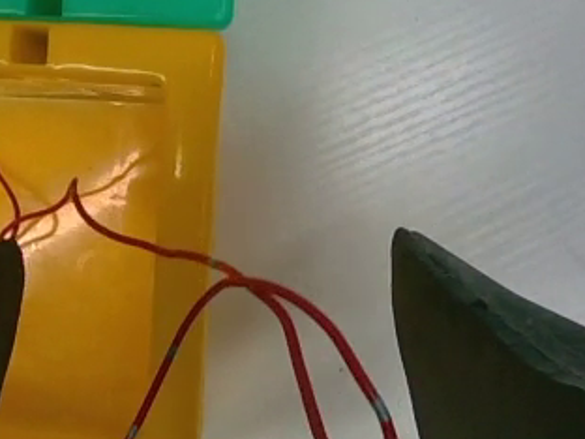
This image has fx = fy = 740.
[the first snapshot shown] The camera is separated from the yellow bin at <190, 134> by 12.9 centimetres.
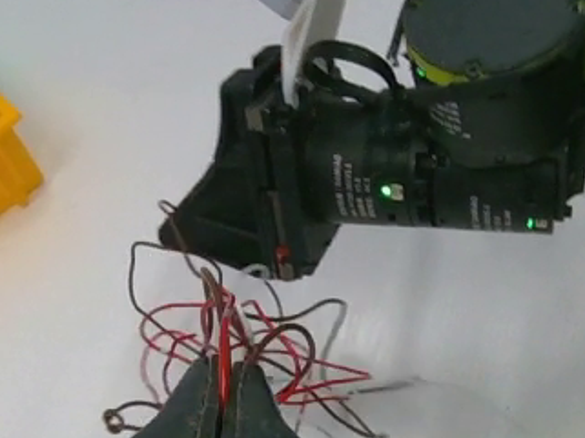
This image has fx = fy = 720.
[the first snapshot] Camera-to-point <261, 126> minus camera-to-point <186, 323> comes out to 7.5 centimetres.
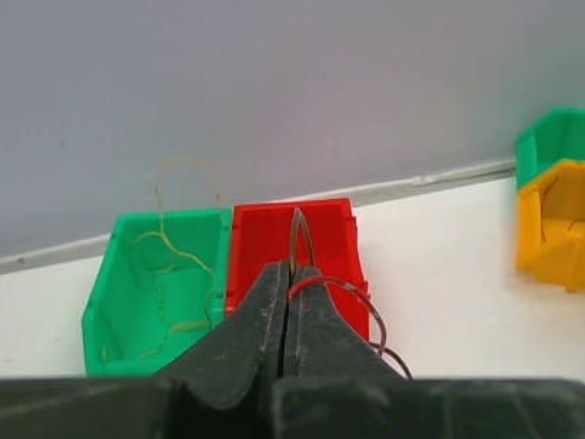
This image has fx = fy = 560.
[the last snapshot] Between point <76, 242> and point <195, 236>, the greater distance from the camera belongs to point <76, 242>.
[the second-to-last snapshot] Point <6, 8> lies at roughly 70.6 centimetres from the camera.
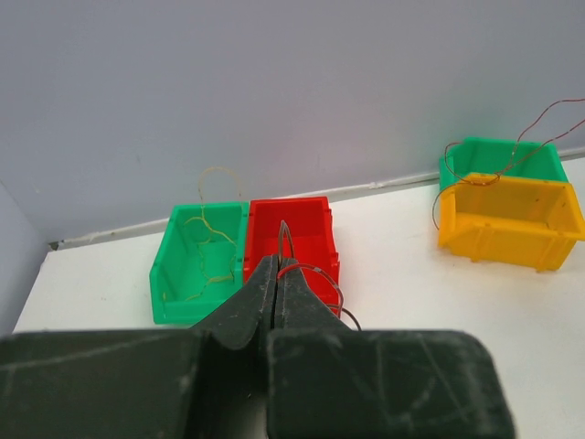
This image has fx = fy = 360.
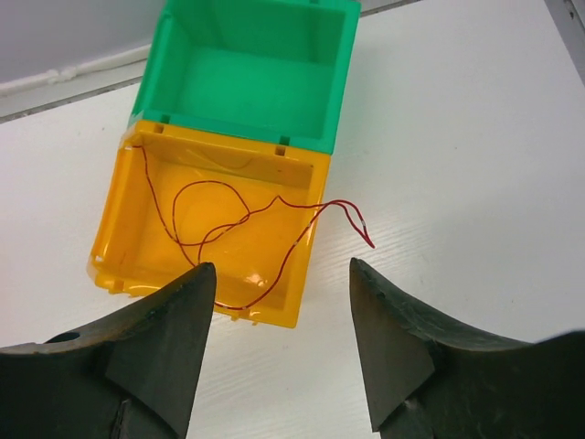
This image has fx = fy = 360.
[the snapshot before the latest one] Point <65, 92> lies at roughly 49.9 centimetres from the camera.
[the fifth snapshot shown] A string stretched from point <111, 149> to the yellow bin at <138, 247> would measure 10.0 centimetres.
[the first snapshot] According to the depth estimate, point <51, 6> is 12.9 centimetres from the camera.
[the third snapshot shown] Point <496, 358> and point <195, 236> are 31.7 centimetres apart.
